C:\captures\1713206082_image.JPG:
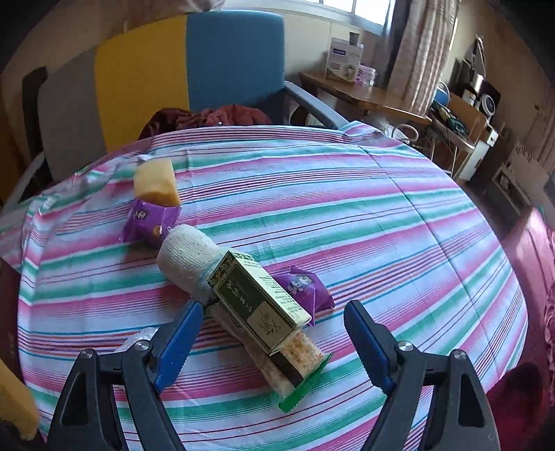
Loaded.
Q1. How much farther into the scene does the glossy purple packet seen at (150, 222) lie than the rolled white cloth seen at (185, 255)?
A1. 3.3 centimeters behind.

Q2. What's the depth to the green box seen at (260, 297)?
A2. It's about 12.9 centimeters away.

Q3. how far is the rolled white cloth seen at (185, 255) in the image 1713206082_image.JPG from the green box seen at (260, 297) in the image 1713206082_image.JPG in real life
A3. approx 7.9 centimeters

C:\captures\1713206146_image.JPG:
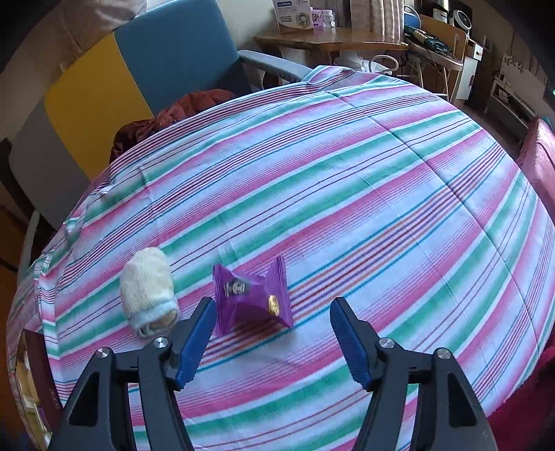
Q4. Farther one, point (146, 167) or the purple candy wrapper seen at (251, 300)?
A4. Probably point (146, 167).

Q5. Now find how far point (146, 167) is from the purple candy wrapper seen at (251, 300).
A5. The distance is about 26.5 centimeters.

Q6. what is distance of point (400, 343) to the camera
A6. Maybe 13.1 centimeters.

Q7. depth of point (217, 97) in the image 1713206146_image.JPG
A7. Approximately 50.4 centimeters.

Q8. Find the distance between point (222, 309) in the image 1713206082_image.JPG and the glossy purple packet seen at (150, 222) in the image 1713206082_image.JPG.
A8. Roughly 12.5 centimeters in a straight line.

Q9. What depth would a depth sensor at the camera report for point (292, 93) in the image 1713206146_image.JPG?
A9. It's roughly 31.4 centimeters from the lens.

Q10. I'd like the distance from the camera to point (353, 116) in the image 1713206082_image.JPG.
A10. Approximately 64.9 centimeters.

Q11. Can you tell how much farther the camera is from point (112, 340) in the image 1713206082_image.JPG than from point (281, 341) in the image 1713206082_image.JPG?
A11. The gap is 2.6 centimeters.

